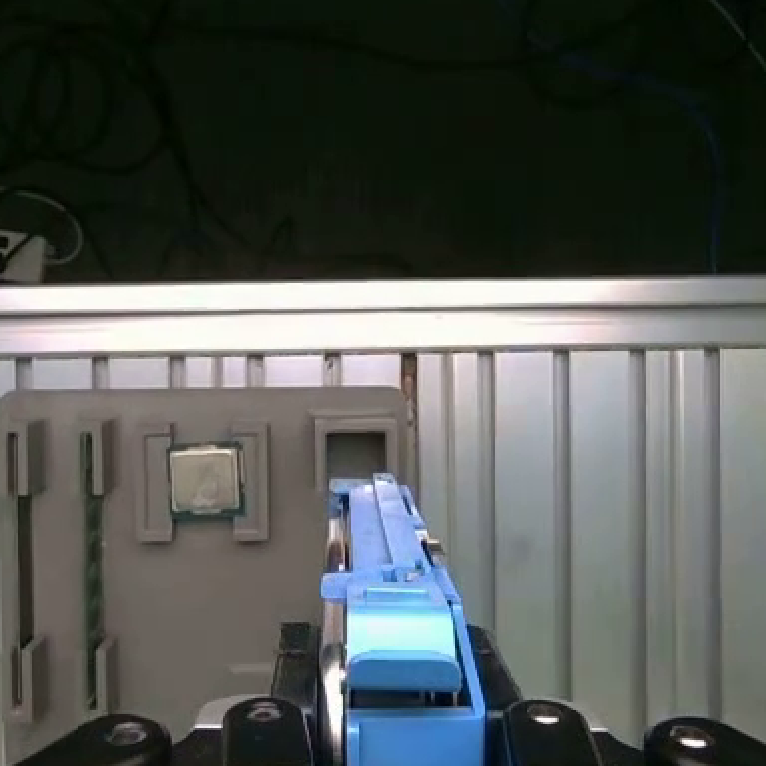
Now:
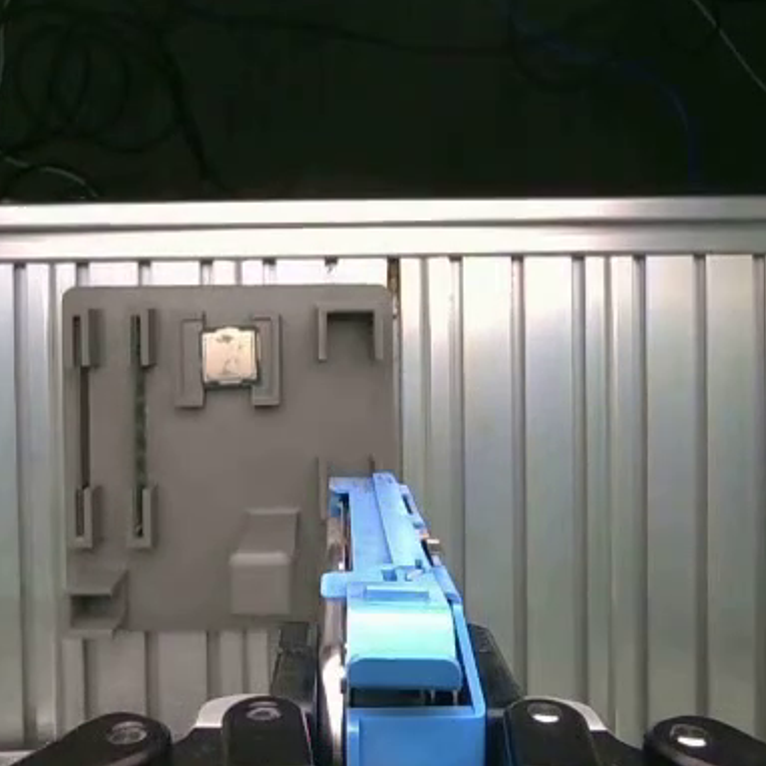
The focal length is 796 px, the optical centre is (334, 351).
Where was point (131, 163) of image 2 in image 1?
[115, 187]
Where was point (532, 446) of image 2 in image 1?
[579, 583]
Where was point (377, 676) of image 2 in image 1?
moved
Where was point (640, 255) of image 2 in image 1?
[712, 348]
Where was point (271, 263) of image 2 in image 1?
[258, 360]
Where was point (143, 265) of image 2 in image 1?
[99, 362]
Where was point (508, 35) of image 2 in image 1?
[521, 49]
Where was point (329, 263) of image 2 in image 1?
[330, 360]
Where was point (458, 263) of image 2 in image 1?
[488, 359]
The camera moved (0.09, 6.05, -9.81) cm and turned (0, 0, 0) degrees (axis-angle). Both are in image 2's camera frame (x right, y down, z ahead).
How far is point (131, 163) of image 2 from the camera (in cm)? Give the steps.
Same point in image 1: (115, 187)
Lens distortion: small
Without the rotation = (115, 187) rotated by (0, 0, 0) degrees = (115, 187)
Disparity in y = 187 − 163 = 24 px
Pixels from centre = 187 − 351 = -164 px
Depth = (focal length × move down − pixels from centre × move ahead) / disparity = (796 × 6.05 − (-164) × (-9.81)) / 24 = (4815.8 − 1608.84) / 24 = 3206.96 / 24 = 133.6 cm
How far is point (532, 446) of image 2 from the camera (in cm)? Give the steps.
Same point in image 1: (579, 583)
Lens distortion: small
Without the rotation = (579, 583) rotated by (0, 0, 0) degrees = (579, 583)
Disparity in y = 583 − 446 = 137 px
Pixels from centre = 583 − 351 = 232 px
Depth = (focal length × move down − pixels from centre × move ahead) / disparity = (796 × 6.05 − 232 × (-9.81)) / 137 = (4815.8 − (-2275.92)) / 137 = 7091.72 / 137 = 51.8 cm
